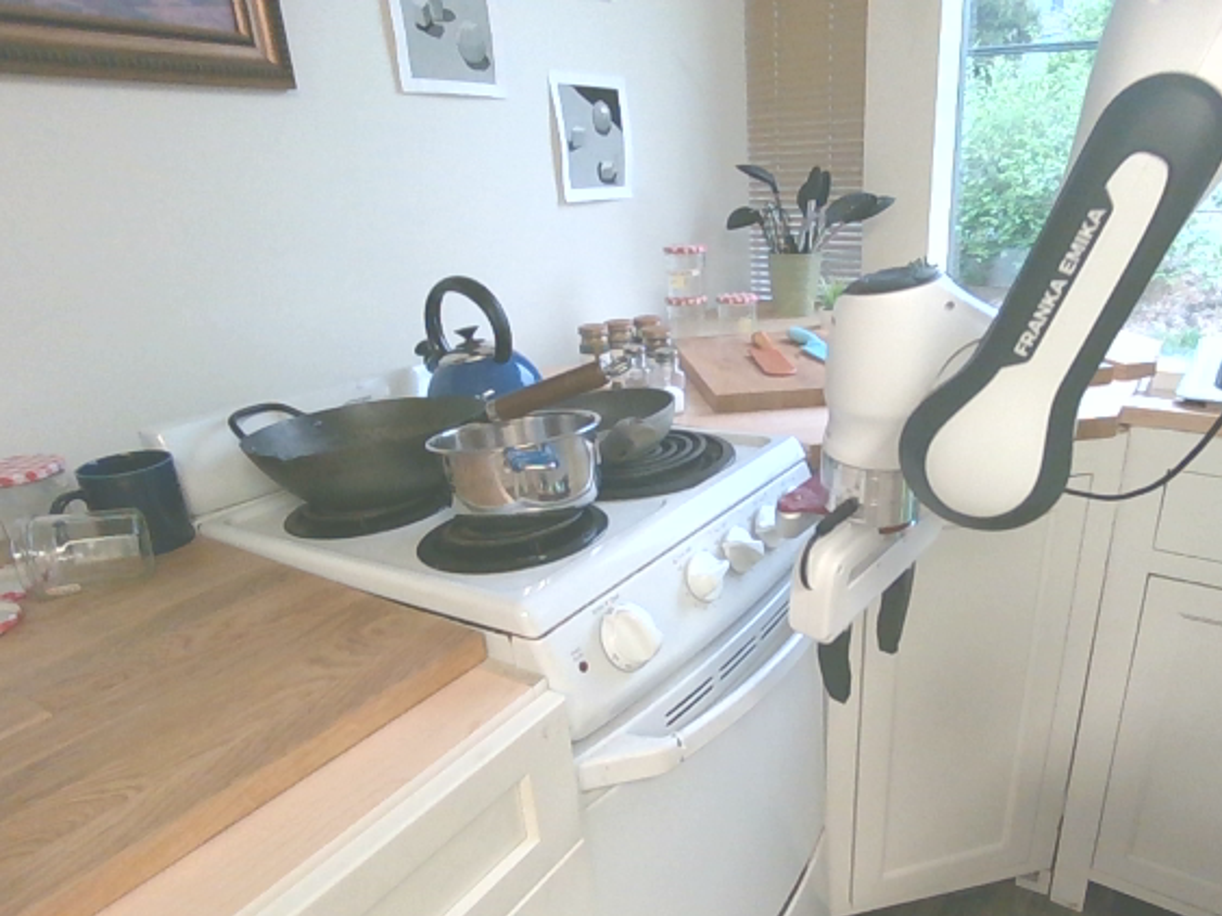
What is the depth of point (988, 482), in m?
0.492
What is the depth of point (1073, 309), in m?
0.452
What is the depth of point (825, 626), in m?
0.631
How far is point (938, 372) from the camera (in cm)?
58.8
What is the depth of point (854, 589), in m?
0.649
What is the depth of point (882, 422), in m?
0.600
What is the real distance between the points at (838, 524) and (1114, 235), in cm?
26.4
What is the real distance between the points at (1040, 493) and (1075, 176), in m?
0.170
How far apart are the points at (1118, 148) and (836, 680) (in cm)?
44.2
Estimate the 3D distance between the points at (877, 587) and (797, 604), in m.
0.084
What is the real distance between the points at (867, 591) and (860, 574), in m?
0.025
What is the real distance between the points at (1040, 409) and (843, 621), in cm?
23.8
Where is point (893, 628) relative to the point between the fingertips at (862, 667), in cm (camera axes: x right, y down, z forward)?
3.0, -3.3, 1.1
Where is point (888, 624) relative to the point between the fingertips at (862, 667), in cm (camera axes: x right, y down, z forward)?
2.6, -3.7, 1.2
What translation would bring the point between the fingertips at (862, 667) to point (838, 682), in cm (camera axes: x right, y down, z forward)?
-2.9, 0.5, -4.7
